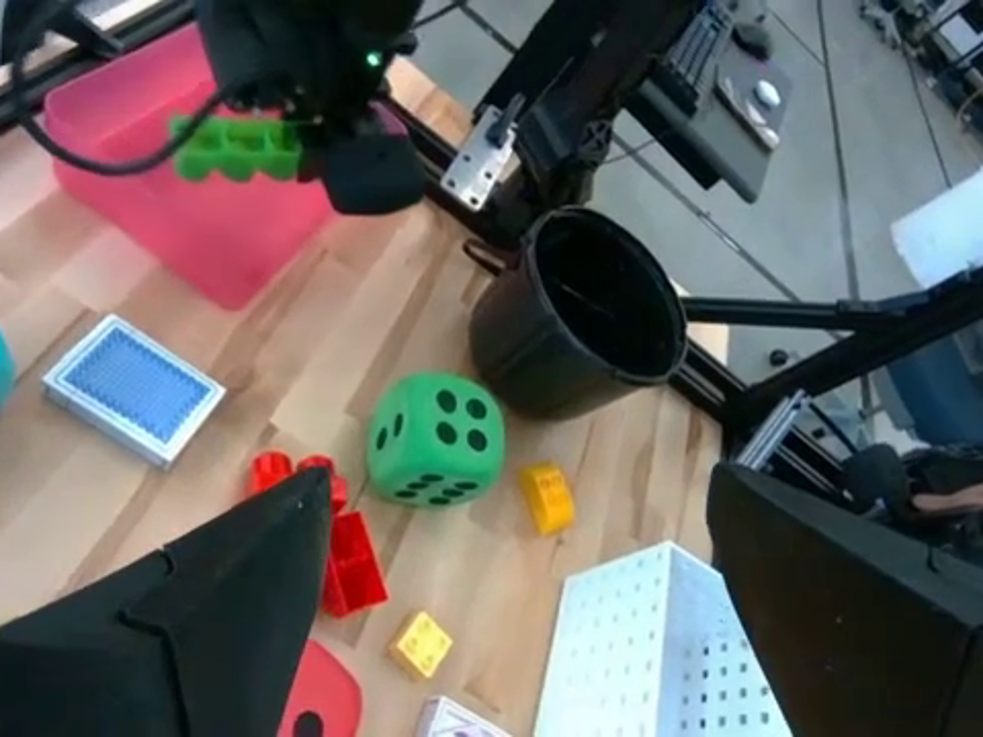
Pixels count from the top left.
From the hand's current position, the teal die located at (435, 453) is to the left.
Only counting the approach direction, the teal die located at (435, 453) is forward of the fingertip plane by 0.317 m.
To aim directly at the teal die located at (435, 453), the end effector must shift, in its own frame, down.
